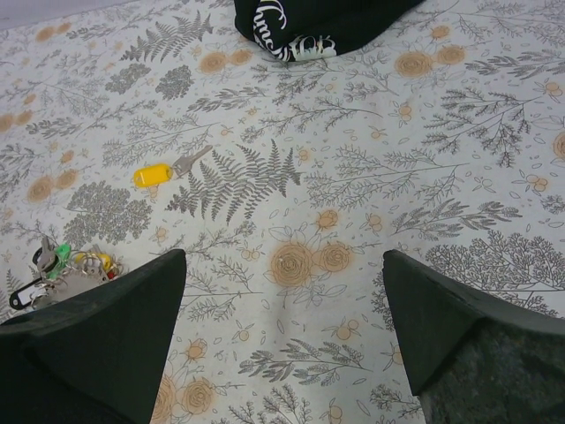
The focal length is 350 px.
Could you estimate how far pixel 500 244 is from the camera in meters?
0.287

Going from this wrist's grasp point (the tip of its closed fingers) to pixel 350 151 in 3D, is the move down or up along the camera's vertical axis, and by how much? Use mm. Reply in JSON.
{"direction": "up", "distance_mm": 86}

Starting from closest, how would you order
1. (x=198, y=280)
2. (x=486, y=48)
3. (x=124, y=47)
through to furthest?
1. (x=198, y=280)
2. (x=486, y=48)
3. (x=124, y=47)

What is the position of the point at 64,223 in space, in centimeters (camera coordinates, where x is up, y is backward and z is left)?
(-1.0, -41.8, 27.1)

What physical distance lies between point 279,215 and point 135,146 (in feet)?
0.744

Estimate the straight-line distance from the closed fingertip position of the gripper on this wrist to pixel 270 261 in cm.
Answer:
18.5

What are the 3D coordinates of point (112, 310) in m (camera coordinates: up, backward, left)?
(-0.024, -0.087, 0.044)

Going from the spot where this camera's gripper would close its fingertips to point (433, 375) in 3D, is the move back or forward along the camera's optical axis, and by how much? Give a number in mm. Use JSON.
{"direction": "back", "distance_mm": 50}

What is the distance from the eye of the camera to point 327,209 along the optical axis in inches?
13.37

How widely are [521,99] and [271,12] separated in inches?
11.09

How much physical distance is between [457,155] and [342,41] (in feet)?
0.640

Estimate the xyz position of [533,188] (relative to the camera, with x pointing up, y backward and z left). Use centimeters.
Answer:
(2.4, -29.8, -21.6)

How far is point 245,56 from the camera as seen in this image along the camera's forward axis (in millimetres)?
459

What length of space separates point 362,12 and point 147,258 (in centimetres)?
37.0

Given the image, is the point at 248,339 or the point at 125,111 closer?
the point at 248,339

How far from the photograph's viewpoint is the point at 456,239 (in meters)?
0.297

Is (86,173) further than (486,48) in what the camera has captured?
Yes

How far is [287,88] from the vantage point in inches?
16.42

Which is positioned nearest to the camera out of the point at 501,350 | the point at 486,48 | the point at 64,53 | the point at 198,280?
the point at 501,350

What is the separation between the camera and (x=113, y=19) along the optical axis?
580 mm

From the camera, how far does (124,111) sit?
18.67 inches

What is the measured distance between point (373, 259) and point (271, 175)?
140 mm

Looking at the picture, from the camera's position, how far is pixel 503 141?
322mm

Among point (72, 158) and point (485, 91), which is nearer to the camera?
point (485, 91)

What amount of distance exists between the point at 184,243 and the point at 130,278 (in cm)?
26.4

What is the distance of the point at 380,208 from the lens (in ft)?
1.070

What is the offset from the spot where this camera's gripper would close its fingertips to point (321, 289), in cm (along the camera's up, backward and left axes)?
(-4.7, -16.0, -3.3)
